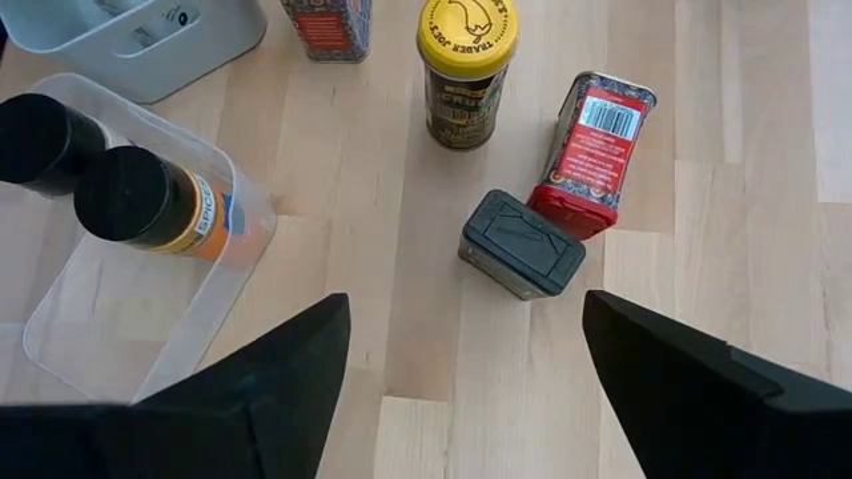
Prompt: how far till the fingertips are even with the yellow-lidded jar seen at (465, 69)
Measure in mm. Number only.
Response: 127

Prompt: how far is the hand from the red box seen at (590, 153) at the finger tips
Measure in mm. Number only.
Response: 163

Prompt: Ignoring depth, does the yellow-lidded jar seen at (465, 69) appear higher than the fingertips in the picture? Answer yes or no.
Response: Yes

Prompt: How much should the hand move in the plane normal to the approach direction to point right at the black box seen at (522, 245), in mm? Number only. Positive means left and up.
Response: (-38, -23)

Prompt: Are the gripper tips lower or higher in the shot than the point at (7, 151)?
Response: Lower

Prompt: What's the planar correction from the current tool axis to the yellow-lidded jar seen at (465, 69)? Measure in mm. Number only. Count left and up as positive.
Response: (-9, 59)

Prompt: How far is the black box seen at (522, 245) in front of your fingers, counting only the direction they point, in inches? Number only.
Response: 4.1

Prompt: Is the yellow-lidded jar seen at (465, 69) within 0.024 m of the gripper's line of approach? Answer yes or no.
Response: No

